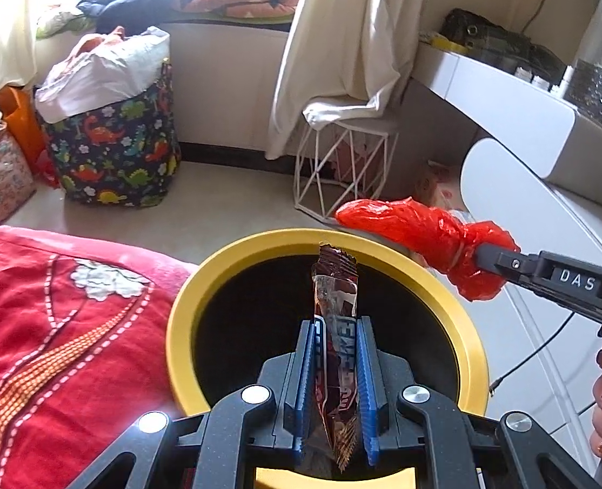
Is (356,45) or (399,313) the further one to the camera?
(356,45)

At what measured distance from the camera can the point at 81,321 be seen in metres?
0.229

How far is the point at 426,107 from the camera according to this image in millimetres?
1214

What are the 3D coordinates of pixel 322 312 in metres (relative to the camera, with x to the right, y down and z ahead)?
(0.008, 0.024, 0.118)

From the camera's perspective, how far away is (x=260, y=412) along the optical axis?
0.075m

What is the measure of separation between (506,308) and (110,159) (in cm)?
118.1

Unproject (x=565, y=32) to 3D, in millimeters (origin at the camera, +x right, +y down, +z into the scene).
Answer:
(1105, -943, 862)

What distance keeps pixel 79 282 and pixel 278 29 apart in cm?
122.0

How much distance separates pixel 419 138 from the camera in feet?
4.252

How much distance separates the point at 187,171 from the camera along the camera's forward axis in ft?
4.593

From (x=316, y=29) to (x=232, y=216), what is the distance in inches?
29.19

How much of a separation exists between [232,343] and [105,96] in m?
0.927

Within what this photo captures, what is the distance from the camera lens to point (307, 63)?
1.051 metres

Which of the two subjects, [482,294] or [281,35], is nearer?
[482,294]

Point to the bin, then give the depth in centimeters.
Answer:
(202, 299), 26.7 centimeters

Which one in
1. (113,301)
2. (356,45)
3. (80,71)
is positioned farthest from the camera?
(356,45)

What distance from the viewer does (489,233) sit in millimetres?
209

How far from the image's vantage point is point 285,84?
1.079 meters
